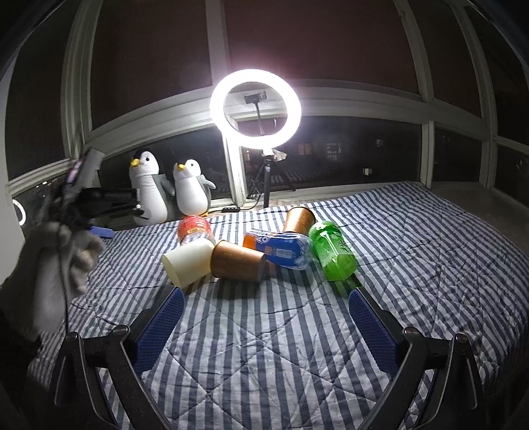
(1) What's the camera's distance to the green bottle?
Solution: 31.2 centimeters
(2) Does the brown paper cup at (232, 262) or the striped blanket at (272, 354) sit farther from the camera?
Solution: the brown paper cup
(3) Am I right that the green bottle is wider than 8 centimeters? (Y/N)
Solution: N
(4) How far apart, point to point, are the brown paper cup at (232, 262) and the white cup at (186, 263)?
Solution: 8.6 centimeters
